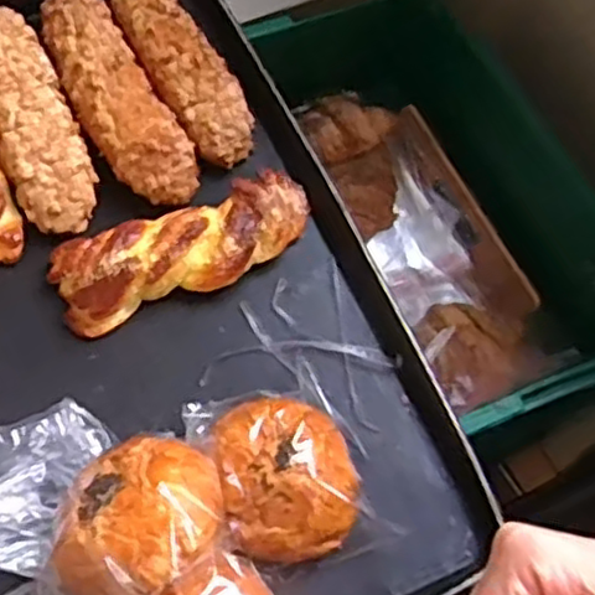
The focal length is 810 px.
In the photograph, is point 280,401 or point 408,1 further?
point 408,1

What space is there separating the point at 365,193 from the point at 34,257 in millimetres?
340

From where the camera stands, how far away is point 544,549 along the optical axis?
1.152 ft

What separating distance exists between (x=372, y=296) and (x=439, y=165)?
0.909 feet

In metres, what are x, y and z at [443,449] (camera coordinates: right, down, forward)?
(0.101, 0.105, 0.593)

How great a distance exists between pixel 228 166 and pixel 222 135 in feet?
0.087

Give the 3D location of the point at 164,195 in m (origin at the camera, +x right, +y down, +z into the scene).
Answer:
(-0.106, -0.081, 0.630)

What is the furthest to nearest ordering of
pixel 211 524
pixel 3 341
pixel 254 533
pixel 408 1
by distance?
pixel 408 1 → pixel 3 341 → pixel 254 533 → pixel 211 524

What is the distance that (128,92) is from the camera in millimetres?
641

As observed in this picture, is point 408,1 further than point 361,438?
Yes

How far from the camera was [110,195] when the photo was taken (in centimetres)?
64.1

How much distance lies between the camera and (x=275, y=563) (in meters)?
0.535

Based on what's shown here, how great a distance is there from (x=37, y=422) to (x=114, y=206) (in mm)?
189

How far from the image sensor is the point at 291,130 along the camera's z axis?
2.181ft

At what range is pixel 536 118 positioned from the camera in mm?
734

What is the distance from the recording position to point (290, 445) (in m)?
0.532

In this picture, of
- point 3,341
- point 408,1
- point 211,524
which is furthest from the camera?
point 408,1

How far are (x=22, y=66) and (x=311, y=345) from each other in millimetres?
335

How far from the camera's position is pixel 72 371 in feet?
1.943

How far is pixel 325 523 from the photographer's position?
531 mm

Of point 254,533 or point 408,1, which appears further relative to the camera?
point 408,1

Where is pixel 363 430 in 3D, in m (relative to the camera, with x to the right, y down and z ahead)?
(0.047, 0.095, 0.604)

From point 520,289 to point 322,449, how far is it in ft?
1.097
